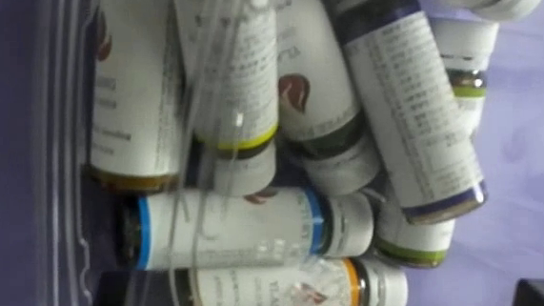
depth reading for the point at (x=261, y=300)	20.9 cm
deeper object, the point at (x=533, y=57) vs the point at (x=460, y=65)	the point at (x=533, y=57)
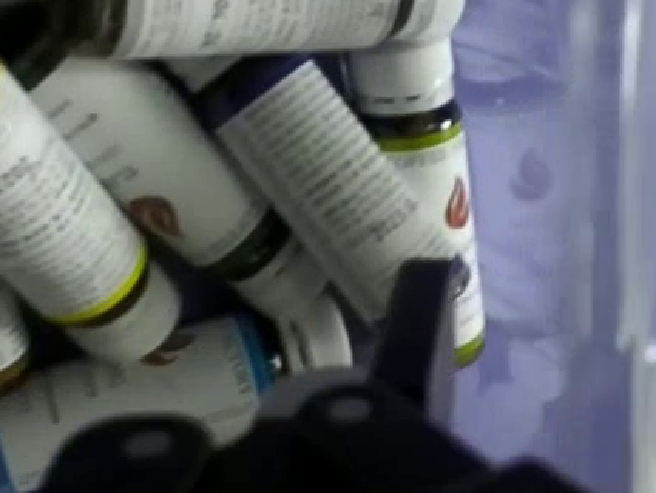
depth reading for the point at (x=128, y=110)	22.5 cm
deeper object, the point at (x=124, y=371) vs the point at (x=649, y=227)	the point at (x=649, y=227)
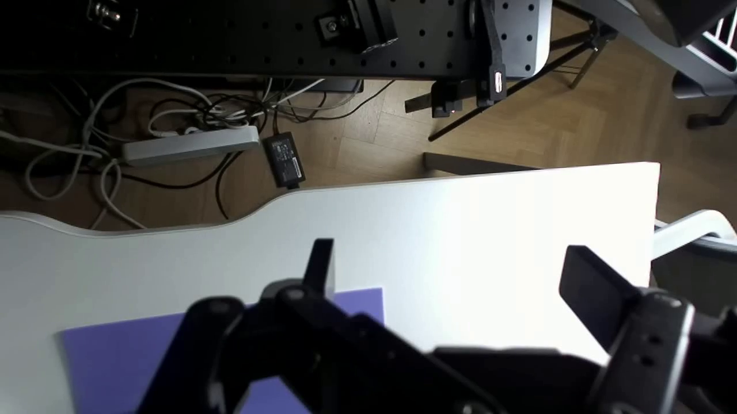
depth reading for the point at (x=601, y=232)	55.9 cm
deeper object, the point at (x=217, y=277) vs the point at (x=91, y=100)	the point at (x=91, y=100)
